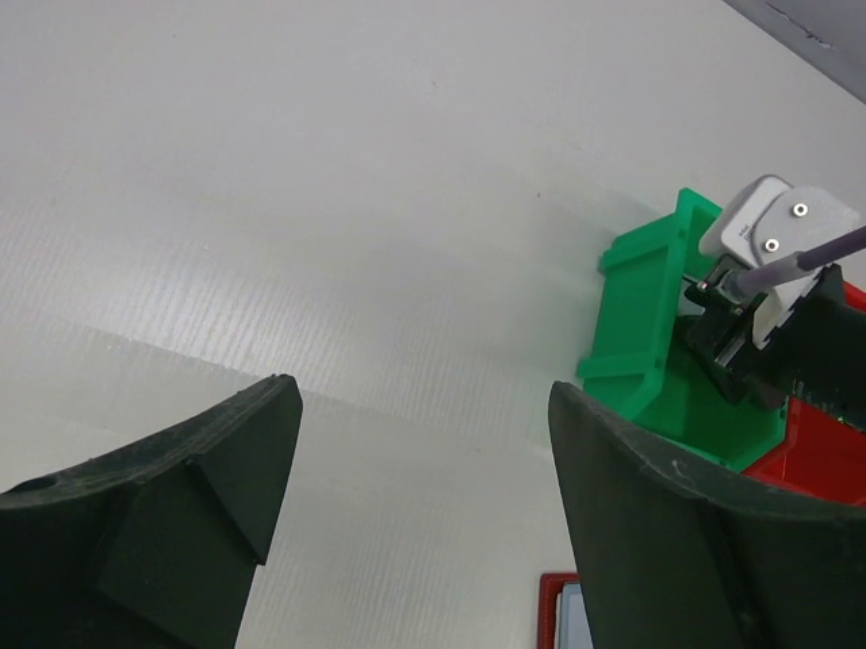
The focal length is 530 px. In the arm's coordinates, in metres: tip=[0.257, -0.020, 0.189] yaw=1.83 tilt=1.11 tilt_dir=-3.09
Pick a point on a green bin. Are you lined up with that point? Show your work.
Green bin: at (642, 372)
Spot straight below the gripper: (317, 404)
Gap right in the picture: about 0.182 m
Gap up in the picture: about 0.021 m
Picture right, in the arm's axes = (cos(yaw), sin(yaw)) = (cos(1.83), sin(1.83)) = (-0.256, 0.967)
Picture up, in the arm's axes = (-sin(yaw), cos(yaw)) = (-0.967, -0.256)
Move = gap right * picture right + gap up * picture up = 0.182 * (-0.256, 0.967) + 0.021 * (-0.967, -0.256) = (-0.067, 0.171) m
Target = tip + move = (0.257, -0.020) + (-0.067, 0.171) = (0.190, 0.151) m
Length of the move = sqrt((-0.067)^2 + 0.171^2) = 0.184 m
Lined up (within 0.02 m)? 0.184 >= 0.02, so no
